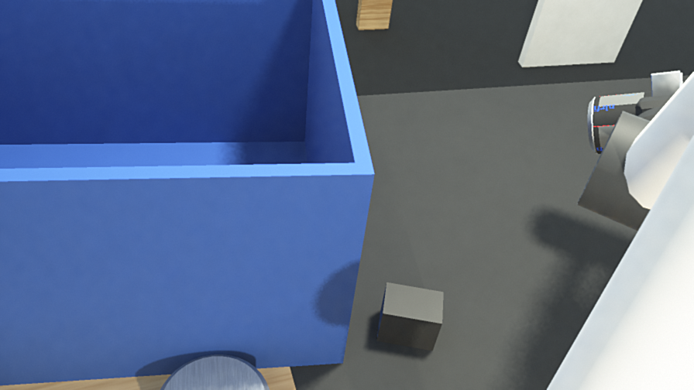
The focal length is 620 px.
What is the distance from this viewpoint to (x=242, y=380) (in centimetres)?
46.9

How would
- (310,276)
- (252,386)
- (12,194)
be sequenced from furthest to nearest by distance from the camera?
1. (252,386)
2. (310,276)
3. (12,194)

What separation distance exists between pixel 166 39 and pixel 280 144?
0.175 meters

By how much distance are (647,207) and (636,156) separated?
0.125 feet

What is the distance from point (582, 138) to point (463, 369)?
0.389 m

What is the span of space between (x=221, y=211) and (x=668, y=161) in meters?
0.245

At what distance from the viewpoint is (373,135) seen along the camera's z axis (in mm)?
750

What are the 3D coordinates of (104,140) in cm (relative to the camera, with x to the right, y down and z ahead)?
(-26.9, -6.1, 68.8)

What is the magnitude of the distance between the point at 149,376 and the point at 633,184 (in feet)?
1.275

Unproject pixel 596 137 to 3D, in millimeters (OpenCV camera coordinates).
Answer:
(225, -52, 556)

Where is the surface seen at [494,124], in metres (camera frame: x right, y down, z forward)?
(0.188, -0.090, 0.789)

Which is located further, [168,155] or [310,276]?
[168,155]

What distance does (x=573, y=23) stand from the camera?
2.011 metres

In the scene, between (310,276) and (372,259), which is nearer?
(310,276)

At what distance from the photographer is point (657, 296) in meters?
0.203

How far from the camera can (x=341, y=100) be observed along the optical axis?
16.78 inches

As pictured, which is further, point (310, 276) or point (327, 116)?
point (327, 116)

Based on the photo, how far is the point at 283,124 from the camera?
0.704m

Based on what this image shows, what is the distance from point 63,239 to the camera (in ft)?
1.244

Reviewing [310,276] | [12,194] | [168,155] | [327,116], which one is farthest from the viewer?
[168,155]

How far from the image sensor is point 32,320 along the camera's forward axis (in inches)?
17.02

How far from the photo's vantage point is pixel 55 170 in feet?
1.151

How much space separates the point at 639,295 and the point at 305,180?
0.207m
